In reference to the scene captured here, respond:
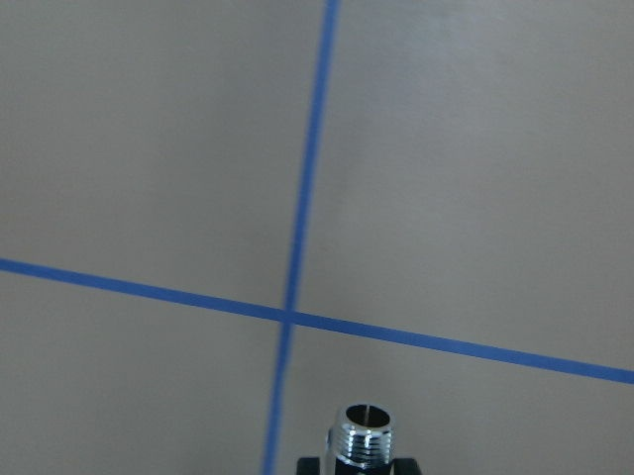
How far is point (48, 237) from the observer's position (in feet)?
1.211

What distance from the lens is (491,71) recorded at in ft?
1.083

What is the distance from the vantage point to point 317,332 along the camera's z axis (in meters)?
0.356

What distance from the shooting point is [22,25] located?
1.173 feet

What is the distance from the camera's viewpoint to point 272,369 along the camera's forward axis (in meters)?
0.362

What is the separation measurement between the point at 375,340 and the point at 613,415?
186mm

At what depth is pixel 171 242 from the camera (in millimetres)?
360

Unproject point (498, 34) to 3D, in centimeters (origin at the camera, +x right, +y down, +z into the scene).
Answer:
(13.0, -14.5, 32.8)

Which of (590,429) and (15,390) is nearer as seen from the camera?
(590,429)

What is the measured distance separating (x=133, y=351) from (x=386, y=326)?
20.5cm

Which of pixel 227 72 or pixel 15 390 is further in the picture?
pixel 15 390

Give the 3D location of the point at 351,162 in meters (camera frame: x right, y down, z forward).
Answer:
(0.026, -0.055, 0.344)

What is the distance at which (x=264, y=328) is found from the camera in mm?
360

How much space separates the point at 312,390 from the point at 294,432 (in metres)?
0.038

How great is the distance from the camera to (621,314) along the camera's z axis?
0.336 meters

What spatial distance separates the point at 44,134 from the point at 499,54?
0.354m

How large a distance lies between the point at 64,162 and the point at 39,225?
56mm

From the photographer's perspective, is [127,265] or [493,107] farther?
[127,265]

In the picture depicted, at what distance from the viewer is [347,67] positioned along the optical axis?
338mm

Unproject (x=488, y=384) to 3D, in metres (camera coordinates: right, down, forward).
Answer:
(0.131, 0.114, 0.348)

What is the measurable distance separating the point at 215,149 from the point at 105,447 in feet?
0.864
